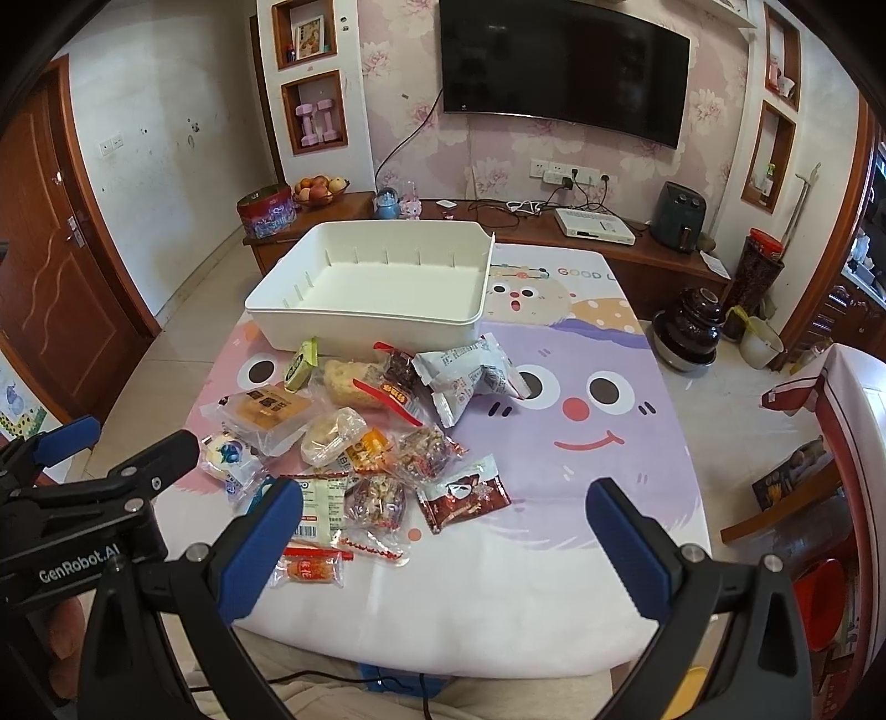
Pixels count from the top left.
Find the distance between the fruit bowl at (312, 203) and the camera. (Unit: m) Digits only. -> 1.229
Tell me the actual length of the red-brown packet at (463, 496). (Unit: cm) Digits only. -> 8.0
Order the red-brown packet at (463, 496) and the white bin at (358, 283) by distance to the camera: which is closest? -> red-brown packet
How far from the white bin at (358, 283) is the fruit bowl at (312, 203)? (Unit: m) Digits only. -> 1.002
